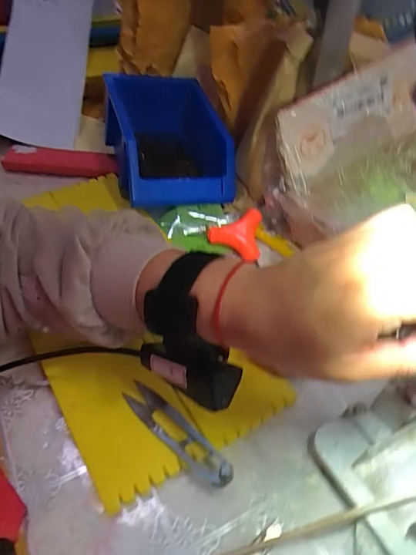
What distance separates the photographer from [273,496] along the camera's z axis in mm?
309

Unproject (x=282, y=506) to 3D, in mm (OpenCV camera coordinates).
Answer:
(51, 158, 305)

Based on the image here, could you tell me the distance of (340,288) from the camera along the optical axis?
199mm

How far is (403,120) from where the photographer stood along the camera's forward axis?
0.45 m

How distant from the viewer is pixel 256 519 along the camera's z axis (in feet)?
0.98

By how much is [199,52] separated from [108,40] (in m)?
0.26

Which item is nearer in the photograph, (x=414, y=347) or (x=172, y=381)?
(x=414, y=347)

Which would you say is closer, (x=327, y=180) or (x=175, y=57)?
(x=327, y=180)

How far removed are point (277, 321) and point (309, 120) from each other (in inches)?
10.02

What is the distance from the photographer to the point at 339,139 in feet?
1.43

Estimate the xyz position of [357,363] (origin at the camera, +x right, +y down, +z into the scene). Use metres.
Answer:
(0.074, 0.043, 0.220)

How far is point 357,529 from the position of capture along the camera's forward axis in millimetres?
289

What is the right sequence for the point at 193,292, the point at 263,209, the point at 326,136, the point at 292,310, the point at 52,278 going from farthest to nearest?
the point at 263,209 > the point at 326,136 > the point at 52,278 > the point at 193,292 > the point at 292,310

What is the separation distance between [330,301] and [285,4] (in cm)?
59.7

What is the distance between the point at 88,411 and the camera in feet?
1.12

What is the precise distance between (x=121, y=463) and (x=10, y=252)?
173 mm

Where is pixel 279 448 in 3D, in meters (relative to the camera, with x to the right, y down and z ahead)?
(0.054, 0.130, 0.335)

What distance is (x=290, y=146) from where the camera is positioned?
16.05 inches

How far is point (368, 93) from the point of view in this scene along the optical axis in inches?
16.69

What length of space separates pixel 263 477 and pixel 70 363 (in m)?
0.17

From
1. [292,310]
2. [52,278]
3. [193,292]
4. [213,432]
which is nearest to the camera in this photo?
[292,310]

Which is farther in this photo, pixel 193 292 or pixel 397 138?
pixel 397 138

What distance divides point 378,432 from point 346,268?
0.17m
